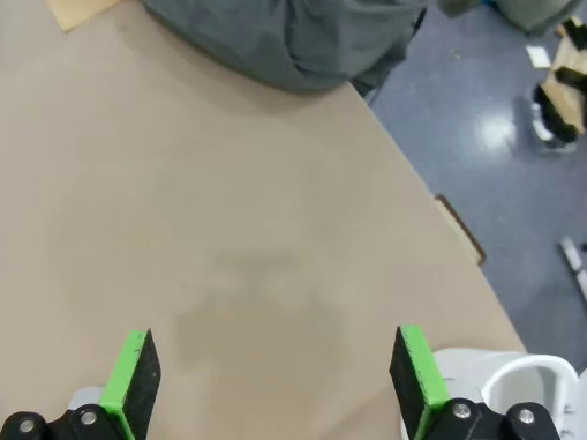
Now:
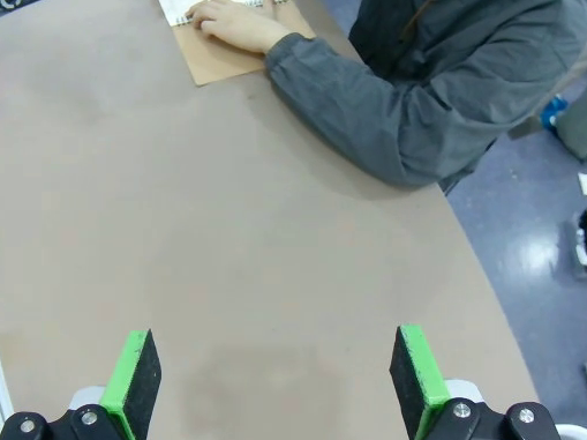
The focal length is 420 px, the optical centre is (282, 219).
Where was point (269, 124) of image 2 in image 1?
[146, 53]
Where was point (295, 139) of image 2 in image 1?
[177, 62]
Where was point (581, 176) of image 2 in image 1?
[530, 49]
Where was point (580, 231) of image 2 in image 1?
[535, 106]
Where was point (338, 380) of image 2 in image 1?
[265, 325]
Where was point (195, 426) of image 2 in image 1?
hidden
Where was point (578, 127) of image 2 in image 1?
[519, 0]
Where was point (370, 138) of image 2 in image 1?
[254, 45]
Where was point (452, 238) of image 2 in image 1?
[375, 141]
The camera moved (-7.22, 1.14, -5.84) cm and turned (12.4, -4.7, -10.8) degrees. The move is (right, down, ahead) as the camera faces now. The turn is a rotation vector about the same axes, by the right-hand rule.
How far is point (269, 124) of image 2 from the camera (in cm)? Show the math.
In image 1: (146, 53)
Lens distortion: too large to triangulate
Estimated depth ~ 54.5 cm
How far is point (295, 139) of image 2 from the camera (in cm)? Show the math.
In image 1: (177, 62)
Lens distortion: too large to triangulate
Estimated depth ~ 54.0 cm
